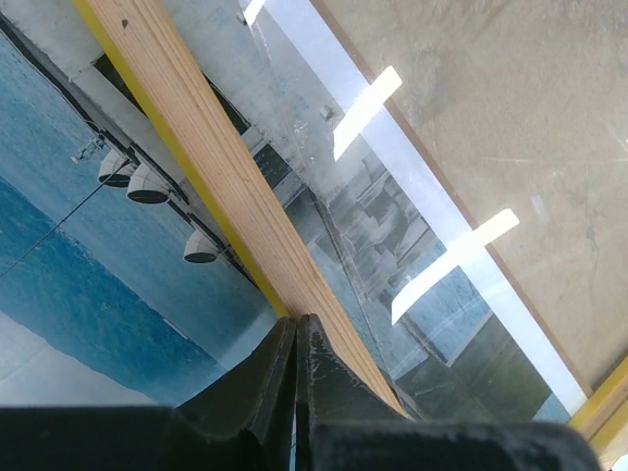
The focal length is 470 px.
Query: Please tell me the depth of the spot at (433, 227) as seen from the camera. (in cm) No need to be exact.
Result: 19 centimetres
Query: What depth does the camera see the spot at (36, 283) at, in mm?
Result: 136 millimetres
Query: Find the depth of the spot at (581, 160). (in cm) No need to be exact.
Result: 23 centimetres
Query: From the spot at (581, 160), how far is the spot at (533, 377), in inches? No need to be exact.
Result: 4 inches
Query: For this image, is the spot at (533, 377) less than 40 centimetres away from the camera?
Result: yes
